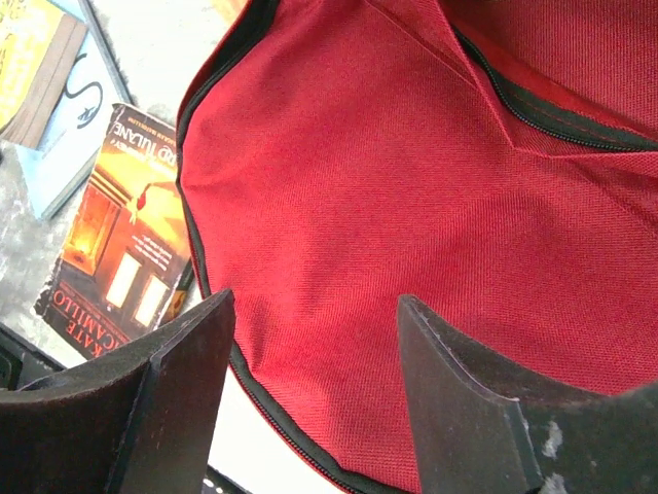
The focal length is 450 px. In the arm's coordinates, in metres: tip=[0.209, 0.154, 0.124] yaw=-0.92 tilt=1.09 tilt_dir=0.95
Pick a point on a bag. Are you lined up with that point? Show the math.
Bag: at (478, 154)
Going straight down, the gripper lands at: (382, 302)
Offset right in the image ≈ 0.040 m
Offset up in the image ≈ 0.070 m
Image right, in the arm's axes = (cos(yaw), sin(yaw)) = (cos(-0.92), sin(-0.92)) = (0.606, -0.796)
Image up, in the arm's axes = (-sin(yaw), cos(yaw)) = (0.796, 0.606)
Move = offset right * image right + offset up * image up = 0.040 * (0.606, -0.796) + 0.070 * (0.796, 0.606) = (0.080, 0.011) m
Target = tip + move = (0.209, 0.154) + (0.080, 0.011) = (0.289, 0.165) m
Distance to move = sqrt(0.080^2 + 0.011^2) = 0.081 m
Lined up (within 0.02 m)? 0.081 >= 0.02, so no
